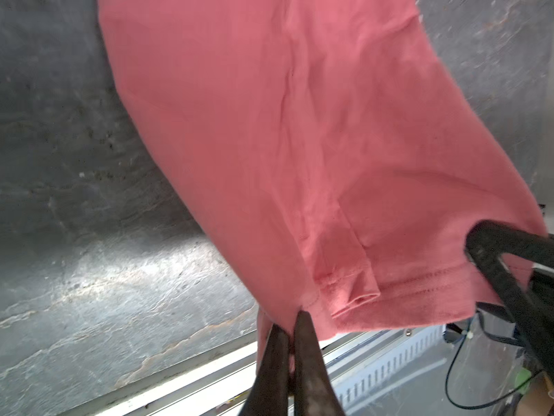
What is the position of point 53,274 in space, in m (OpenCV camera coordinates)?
(-0.127, 0.035, 0.144)

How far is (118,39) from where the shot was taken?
5.28 inches

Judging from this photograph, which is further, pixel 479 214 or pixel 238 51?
pixel 238 51

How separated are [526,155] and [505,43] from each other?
19.5cm

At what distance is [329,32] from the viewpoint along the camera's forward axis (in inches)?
6.78

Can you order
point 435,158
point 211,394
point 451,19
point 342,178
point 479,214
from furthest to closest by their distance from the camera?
point 451,19, point 211,394, point 342,178, point 435,158, point 479,214

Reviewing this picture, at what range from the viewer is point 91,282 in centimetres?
15.2

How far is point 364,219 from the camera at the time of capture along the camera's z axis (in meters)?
0.161

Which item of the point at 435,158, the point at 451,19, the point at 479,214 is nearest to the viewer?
the point at 479,214

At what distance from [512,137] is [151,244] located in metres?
0.528

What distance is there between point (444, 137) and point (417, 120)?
2.0cm

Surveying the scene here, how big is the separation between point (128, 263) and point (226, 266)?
2.49 inches

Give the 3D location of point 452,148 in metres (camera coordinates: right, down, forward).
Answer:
(0.110, -0.035, 0.137)

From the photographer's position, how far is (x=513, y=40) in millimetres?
314

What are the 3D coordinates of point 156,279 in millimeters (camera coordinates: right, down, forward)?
(-81, 45, 166)

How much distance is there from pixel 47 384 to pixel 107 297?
5.4 centimetres

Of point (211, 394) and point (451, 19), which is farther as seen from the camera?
point (451, 19)

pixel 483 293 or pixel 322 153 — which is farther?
pixel 322 153

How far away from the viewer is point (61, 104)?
132 mm

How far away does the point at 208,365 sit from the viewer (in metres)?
0.193

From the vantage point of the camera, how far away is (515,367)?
1.635 feet

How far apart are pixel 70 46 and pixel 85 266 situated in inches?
4.54

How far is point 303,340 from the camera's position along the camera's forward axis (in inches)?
2.96
